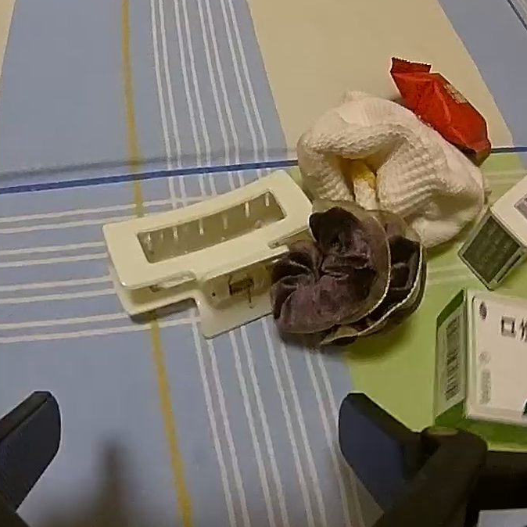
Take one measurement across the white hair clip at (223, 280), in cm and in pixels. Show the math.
Real size ~ 5.2 cm
Edge pixels: (199, 201), (238, 325)
Size in pixels = sqrt((238 - 199)**2 + (325 - 201)**2) = 130 px
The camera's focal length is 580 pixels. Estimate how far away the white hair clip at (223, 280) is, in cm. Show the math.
Distance = focal length * real size / size in pixels = 580 * 5.2 / 130 = 23.2 cm
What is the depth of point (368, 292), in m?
0.202
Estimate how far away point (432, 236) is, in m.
0.245
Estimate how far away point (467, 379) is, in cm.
19.9
